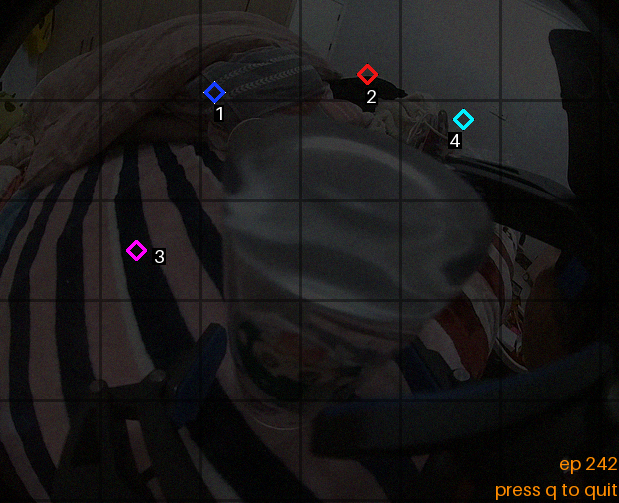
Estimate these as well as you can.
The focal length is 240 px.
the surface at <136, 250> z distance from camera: 17 cm
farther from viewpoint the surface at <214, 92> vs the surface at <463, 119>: the surface at <463, 119>
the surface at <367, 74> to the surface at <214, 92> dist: 269 cm
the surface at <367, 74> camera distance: 218 cm
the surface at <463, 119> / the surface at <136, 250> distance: 239 cm
